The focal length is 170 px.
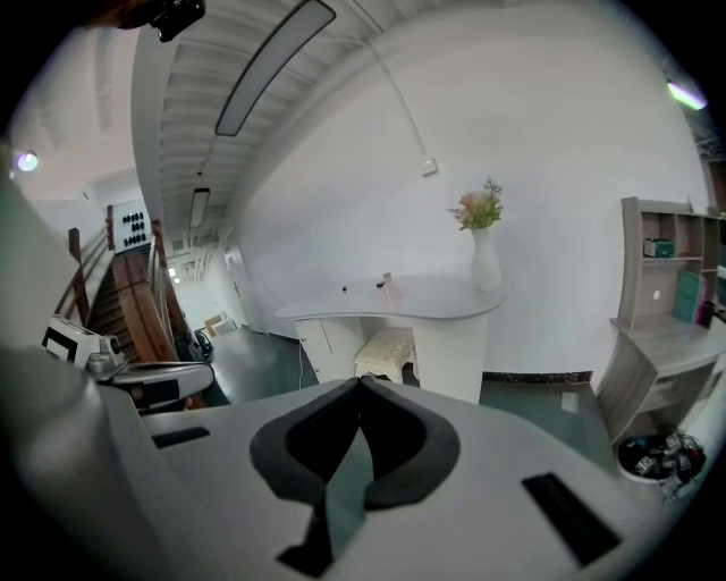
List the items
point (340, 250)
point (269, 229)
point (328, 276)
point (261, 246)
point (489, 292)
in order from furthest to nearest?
point (261, 246), point (269, 229), point (328, 276), point (340, 250), point (489, 292)

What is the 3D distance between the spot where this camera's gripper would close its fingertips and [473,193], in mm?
540

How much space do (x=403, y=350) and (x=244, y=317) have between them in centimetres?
394.6

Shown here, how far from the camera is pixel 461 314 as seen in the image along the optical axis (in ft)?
1.300

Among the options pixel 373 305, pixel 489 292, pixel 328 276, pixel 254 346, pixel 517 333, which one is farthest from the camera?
pixel 254 346

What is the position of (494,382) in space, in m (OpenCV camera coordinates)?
(0.840, 0.586, 0.868)

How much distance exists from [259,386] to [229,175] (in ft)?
8.927

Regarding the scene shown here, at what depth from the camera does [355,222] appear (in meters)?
1.120

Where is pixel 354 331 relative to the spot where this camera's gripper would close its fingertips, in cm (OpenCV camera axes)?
(-4.5, 18.0, 87.5)

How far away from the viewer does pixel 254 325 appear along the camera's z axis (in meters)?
3.174

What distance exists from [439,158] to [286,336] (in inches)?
104.21

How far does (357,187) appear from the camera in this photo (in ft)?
3.342

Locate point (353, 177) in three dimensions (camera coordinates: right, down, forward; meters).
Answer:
(-0.067, -0.759, 1.009)

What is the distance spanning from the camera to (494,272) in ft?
1.484

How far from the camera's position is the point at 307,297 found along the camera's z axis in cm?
115.3

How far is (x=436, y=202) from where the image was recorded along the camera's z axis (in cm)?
80.0

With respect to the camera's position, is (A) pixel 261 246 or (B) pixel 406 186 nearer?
(B) pixel 406 186

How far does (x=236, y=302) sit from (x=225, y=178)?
275.9cm

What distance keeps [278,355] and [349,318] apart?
167.2cm

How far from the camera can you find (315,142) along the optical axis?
3.481 ft

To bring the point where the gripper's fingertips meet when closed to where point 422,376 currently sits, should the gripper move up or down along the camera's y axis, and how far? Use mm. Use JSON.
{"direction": "down", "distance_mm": 295}

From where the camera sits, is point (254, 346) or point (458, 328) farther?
point (254, 346)

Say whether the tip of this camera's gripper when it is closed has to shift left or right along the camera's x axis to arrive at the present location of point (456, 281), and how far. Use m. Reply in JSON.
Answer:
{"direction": "right", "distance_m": 0.391}

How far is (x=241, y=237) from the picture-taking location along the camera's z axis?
7.644ft

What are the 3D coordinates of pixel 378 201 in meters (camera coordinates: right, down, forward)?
(0.091, -0.558, 0.978)

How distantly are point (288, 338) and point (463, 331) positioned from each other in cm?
242.4

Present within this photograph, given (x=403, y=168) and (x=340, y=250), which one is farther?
(x=340, y=250)
